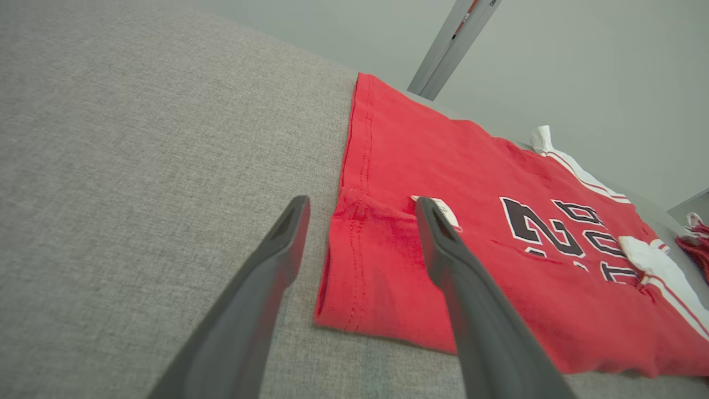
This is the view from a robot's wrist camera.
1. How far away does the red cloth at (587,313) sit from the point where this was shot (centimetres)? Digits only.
16.8
